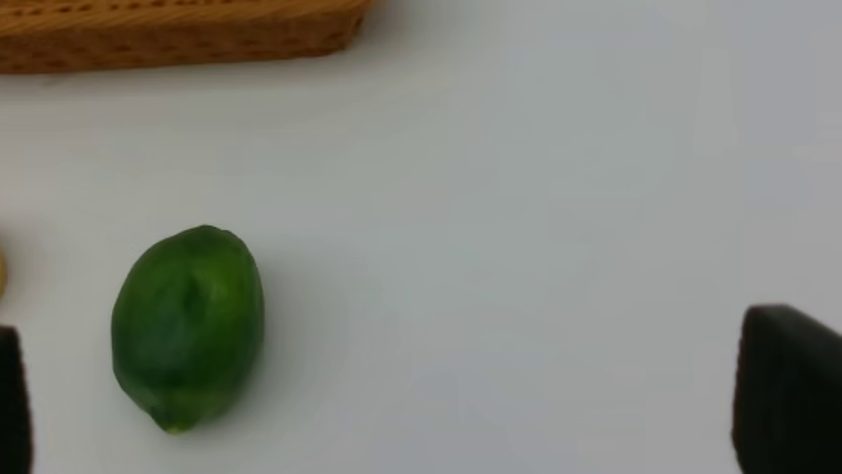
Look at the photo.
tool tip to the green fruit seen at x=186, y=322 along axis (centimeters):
21.6
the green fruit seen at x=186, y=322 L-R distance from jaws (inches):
2.7 to the left
